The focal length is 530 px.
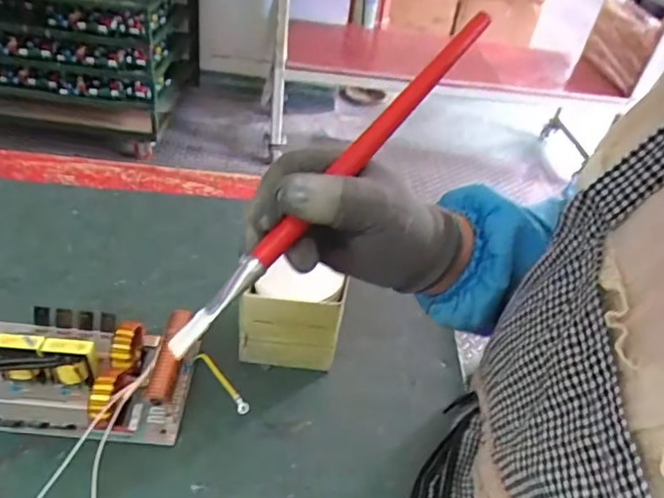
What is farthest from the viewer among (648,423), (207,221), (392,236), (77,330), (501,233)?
(207,221)

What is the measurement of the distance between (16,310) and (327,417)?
0.396 metres

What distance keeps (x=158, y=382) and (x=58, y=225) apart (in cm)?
40.1

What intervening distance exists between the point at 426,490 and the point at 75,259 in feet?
1.781

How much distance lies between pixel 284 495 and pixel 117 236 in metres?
0.450

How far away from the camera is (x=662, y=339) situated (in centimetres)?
20.9

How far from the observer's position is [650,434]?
0.200m

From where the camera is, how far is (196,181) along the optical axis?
36.17 inches

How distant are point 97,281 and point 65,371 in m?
0.171

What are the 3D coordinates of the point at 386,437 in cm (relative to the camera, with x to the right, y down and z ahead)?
(5.7, 19.6, 54.9)

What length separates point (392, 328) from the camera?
68.7 centimetres

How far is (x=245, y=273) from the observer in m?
0.298

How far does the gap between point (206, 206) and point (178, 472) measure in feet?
1.476

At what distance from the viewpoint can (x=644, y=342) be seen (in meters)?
0.215

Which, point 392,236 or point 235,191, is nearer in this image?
point 392,236

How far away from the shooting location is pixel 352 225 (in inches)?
11.93

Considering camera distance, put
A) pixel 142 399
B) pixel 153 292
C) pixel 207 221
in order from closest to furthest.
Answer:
pixel 142 399 → pixel 153 292 → pixel 207 221

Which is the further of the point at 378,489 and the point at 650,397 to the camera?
the point at 378,489

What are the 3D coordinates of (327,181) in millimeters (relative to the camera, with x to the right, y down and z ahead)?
(-3, -37, 297)

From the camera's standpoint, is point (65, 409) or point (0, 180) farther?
point (0, 180)

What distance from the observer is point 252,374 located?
0.597m

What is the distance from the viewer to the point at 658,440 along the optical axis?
0.196 m

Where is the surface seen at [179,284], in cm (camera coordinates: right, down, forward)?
(-20.0, 4.7, 70.0)
